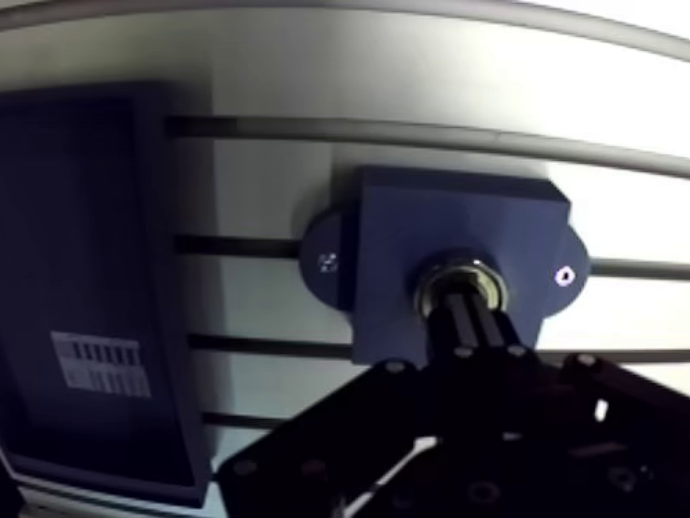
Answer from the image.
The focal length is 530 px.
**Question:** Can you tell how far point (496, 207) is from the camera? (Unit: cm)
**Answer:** 17.7

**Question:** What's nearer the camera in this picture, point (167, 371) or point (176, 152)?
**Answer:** point (176, 152)

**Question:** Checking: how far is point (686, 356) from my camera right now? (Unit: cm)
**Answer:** 23.9

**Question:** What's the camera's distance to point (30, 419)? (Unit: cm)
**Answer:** 26.0

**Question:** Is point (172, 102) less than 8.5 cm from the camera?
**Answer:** no

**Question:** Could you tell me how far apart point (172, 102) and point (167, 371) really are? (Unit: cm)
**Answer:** 12.3

